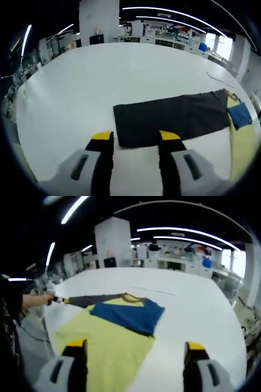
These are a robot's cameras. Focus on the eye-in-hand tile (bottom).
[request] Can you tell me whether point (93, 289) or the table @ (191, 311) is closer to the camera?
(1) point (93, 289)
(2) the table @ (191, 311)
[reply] 2
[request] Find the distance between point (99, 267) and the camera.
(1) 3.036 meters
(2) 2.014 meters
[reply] 1
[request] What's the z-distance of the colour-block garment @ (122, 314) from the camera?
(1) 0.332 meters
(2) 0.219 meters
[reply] 1
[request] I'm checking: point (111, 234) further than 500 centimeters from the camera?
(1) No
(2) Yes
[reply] 1
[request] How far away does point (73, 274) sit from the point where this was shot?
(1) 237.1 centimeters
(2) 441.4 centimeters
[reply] 2
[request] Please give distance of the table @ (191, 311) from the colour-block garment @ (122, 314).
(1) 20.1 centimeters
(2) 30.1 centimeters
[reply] 2
